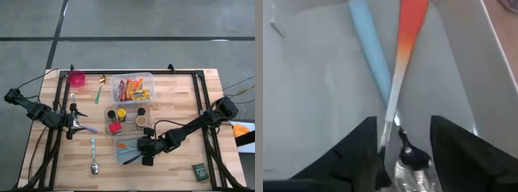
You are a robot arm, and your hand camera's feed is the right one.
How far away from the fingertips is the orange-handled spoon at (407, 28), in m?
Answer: 0.100
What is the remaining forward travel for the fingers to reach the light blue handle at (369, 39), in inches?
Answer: 3.4
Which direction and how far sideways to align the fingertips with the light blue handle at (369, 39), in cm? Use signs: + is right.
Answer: -2.3
